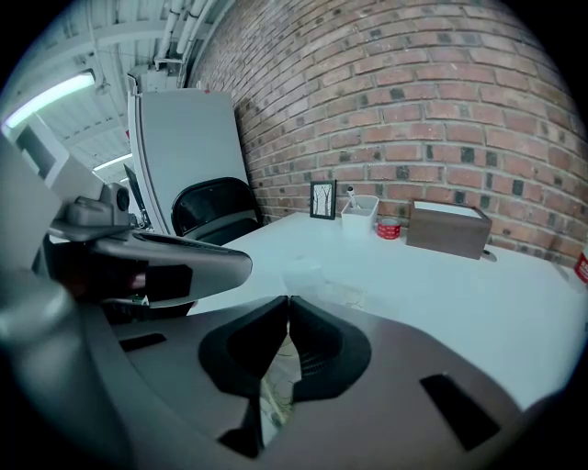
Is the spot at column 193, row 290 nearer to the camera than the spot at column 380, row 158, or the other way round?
The spot at column 193, row 290
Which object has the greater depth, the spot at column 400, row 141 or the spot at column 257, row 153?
The spot at column 257, row 153
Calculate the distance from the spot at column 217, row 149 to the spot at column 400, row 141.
77.5 cm
